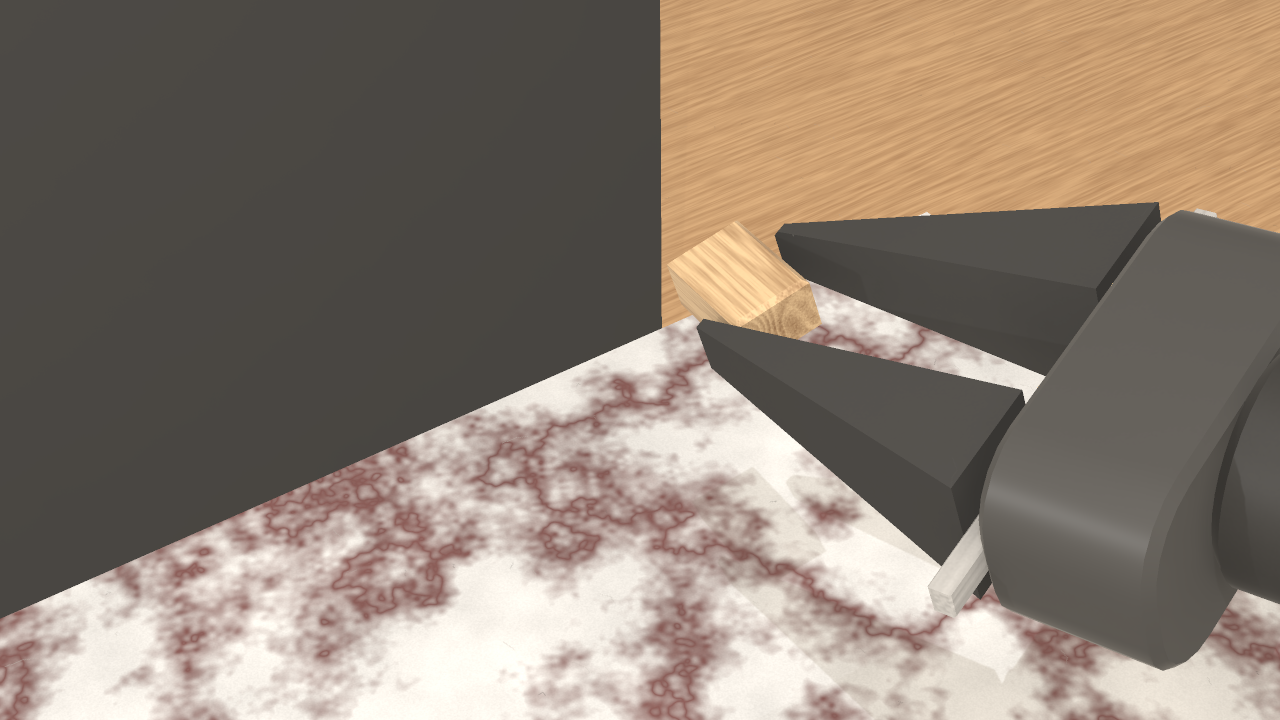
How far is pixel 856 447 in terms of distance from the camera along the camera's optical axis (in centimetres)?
46.5

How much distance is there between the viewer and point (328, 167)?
40.41 inches

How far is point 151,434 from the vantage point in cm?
105.5

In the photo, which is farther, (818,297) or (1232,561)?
(818,297)

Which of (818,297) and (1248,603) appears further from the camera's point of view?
(818,297)

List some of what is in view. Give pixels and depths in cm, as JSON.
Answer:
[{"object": "block", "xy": [744, 285], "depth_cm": 51.2}]

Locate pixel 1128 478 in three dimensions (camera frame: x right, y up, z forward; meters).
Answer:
(0.100, -0.024, 0.412)

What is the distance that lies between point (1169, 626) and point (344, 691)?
14.69 inches

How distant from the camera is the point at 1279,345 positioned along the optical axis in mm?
427

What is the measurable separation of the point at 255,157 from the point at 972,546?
632 mm

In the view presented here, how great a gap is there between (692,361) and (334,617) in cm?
19.9

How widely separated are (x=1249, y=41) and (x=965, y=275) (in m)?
2.17

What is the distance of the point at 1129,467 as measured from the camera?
0.41 metres

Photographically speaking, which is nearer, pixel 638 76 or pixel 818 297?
pixel 818 297

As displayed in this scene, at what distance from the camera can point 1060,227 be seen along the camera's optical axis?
0.48m

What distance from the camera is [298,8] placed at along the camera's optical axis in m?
0.96

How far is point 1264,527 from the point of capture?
0.41 metres

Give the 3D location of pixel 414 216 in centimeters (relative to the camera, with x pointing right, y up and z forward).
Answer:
(-12.1, 7.7, 107.8)
